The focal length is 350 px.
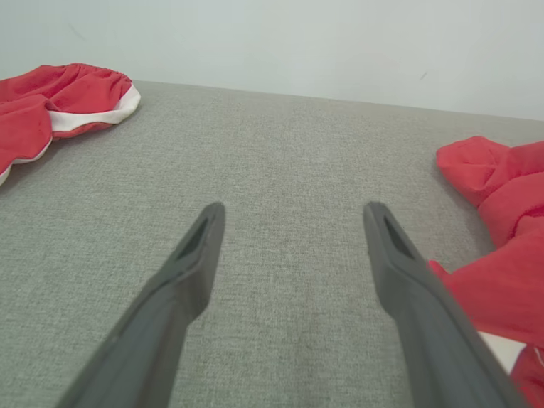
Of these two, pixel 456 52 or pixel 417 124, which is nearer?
pixel 417 124

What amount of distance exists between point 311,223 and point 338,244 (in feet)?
0.079

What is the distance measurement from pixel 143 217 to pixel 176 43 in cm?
43.8

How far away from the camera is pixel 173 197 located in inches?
9.66

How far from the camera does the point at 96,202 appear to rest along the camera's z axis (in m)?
0.239

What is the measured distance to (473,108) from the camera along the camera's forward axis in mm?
598

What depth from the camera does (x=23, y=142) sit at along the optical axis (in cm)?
25.5

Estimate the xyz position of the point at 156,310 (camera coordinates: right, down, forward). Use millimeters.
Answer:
(-24, 23, 73)

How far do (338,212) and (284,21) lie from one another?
42.1 cm

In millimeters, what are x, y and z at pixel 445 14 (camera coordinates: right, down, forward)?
(273, -299, 516)

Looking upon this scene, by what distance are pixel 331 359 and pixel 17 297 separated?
16.8 cm

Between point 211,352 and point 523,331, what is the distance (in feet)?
0.455

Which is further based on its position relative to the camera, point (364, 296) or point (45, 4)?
point (45, 4)

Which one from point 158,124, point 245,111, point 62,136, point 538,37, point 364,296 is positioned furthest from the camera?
point 538,37

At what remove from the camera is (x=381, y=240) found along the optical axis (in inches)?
3.46

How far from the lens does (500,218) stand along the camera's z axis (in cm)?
20.6

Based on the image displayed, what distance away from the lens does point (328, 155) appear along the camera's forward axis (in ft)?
0.976

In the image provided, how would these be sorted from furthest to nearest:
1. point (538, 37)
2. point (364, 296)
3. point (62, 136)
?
point (538, 37) → point (62, 136) → point (364, 296)

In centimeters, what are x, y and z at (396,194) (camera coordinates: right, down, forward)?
(9.6, -0.7, 25.8)

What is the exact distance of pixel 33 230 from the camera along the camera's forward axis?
0.218 meters

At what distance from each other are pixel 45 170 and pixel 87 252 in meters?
0.100

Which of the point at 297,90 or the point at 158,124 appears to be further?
the point at 297,90

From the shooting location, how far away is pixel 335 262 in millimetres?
207
